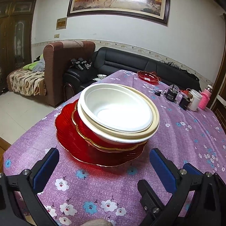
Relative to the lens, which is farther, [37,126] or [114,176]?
[37,126]

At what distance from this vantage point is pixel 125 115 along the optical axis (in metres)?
0.22

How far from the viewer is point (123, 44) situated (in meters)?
1.57

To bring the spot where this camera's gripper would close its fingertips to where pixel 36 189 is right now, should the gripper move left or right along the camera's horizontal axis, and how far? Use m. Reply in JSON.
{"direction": "left", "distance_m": 0.043}

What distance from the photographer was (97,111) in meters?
0.21

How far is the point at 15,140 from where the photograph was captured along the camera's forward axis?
0.84 metres

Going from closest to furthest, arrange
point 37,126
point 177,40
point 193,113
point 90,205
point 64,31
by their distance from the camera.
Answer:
1. point 90,205
2. point 37,126
3. point 193,113
4. point 177,40
5. point 64,31

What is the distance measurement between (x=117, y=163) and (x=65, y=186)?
3.92 inches

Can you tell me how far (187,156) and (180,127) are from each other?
0.13 metres

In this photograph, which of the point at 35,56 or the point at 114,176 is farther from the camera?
the point at 35,56

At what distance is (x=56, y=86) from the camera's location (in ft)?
4.10

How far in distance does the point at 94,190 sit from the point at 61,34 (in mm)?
2642

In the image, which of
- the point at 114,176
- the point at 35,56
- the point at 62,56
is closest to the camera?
the point at 114,176

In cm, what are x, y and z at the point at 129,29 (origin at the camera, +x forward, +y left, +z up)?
(138.3, -30.0, 139.5)

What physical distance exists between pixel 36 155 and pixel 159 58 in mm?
1919

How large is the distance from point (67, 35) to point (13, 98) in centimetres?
170.5

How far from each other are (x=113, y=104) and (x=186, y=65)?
188.9cm

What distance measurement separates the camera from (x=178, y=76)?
1354mm

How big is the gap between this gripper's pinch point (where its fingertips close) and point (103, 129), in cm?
2.1

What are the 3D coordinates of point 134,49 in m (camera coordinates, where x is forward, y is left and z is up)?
(1.561, -0.380, 1.067)

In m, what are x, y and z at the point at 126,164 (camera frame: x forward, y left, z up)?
(0.205, -0.030, -0.108)

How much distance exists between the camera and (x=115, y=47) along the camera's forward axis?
5.356ft

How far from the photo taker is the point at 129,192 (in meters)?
0.15

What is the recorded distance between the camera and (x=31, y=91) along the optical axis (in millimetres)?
1311

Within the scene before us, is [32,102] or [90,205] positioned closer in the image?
[90,205]

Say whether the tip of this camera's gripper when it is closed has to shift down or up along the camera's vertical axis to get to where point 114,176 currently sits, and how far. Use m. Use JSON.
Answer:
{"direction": "down", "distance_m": 0.081}

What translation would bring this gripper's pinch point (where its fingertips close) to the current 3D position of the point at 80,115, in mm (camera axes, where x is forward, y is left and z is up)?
(25, 38, 37)
